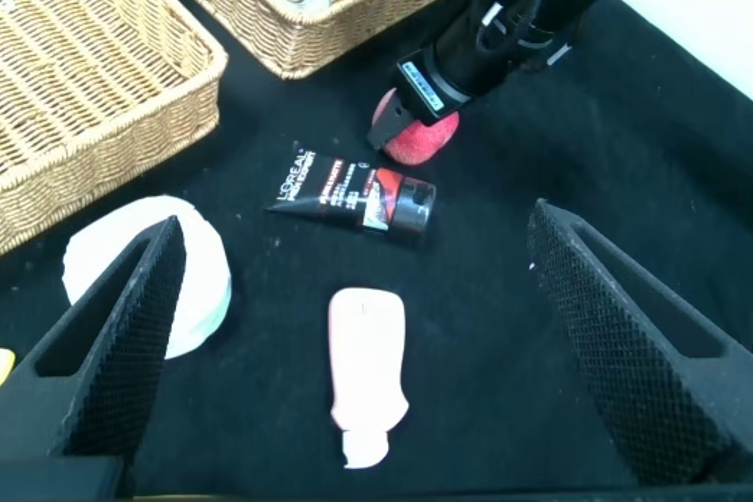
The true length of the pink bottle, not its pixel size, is 11.3 cm.
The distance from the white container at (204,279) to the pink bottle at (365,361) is 11.8 cm.
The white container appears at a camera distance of 29.8 cm.
